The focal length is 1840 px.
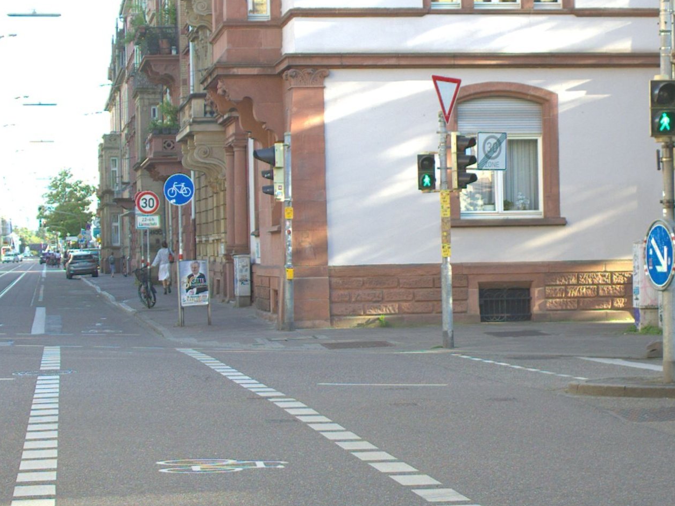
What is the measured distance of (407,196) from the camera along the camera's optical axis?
3319 cm

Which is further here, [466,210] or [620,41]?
[620,41]

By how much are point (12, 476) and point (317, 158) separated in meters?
21.1

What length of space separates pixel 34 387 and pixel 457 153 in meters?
14.9

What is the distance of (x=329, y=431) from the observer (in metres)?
14.8

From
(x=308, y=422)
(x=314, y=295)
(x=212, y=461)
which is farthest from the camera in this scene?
(x=314, y=295)

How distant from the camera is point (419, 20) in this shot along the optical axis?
109 ft

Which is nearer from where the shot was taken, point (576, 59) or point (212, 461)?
point (212, 461)

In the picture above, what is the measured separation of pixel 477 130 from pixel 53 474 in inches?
875

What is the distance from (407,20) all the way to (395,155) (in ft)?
7.91

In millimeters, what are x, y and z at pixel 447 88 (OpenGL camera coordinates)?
(1977, 2941, -33261)

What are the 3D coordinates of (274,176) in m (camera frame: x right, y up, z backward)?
(-1.30, 1.57, -38.30)

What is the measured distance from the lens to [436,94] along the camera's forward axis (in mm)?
33259

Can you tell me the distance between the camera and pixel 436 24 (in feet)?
109

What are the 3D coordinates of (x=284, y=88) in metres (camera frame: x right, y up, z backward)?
(-0.99, 3.06, -34.50)

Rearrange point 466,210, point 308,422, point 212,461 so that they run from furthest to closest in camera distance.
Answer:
point 466,210, point 308,422, point 212,461

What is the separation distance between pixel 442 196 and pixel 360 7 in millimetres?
3678

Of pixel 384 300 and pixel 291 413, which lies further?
pixel 384 300

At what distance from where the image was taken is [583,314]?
33.5 m

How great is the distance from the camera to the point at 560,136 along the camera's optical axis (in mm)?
33736

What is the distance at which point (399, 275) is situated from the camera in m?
33.1

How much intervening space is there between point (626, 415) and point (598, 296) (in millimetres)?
17880

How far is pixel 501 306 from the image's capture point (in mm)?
33554
